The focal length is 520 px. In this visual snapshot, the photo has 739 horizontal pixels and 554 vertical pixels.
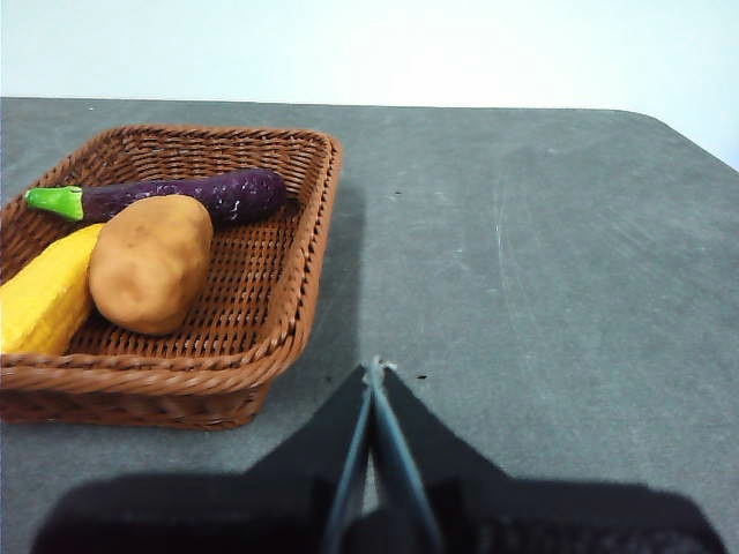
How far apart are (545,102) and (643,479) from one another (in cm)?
59.9

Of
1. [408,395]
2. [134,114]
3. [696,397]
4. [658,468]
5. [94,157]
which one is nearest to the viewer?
[408,395]

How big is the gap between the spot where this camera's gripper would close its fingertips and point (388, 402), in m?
0.019

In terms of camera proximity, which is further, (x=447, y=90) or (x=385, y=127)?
(x=447, y=90)

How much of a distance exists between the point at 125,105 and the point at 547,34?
0.553 metres

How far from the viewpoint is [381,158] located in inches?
22.20

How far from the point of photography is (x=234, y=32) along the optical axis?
660 millimetres

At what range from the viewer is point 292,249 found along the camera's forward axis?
0.339 metres

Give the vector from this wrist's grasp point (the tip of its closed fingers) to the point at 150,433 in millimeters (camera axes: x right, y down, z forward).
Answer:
(-112, 48, 133)

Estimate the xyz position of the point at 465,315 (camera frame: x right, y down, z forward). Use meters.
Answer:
(0.057, 0.027, 0.343)

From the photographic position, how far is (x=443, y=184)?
1.689 ft

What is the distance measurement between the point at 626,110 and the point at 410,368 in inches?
24.45

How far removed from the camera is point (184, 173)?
43.6cm

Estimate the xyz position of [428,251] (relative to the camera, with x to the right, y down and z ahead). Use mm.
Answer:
(40, -19, 410)

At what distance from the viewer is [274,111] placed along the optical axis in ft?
2.242

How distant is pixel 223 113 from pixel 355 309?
0.435m

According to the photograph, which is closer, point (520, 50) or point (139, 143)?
point (139, 143)

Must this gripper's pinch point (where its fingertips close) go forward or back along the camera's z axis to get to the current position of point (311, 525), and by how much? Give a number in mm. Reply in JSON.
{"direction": "back", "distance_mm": 66}

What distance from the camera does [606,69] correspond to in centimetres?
70.4

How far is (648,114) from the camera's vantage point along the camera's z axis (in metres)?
0.744

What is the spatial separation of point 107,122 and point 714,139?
82.8cm

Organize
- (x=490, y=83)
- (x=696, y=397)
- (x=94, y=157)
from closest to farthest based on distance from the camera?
(x=696, y=397) < (x=94, y=157) < (x=490, y=83)

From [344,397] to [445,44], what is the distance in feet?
2.180

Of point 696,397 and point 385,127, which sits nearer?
point 696,397

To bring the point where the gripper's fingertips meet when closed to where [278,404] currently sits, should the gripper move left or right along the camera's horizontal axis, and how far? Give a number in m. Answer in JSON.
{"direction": "left", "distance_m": 0.054}

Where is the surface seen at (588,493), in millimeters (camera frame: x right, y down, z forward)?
(23, 23, 56)

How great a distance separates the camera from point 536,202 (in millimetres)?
489
